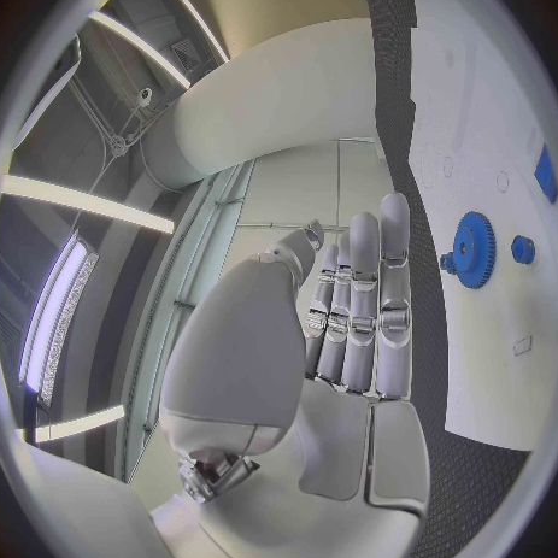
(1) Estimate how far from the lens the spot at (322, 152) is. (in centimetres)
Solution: around 137.8 cm
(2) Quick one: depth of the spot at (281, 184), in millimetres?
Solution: around 1410 mm
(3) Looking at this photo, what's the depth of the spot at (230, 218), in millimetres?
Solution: around 2076 mm
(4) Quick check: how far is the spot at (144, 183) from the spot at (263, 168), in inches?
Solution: around 53.3 in
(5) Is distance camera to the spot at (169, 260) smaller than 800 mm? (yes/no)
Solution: no
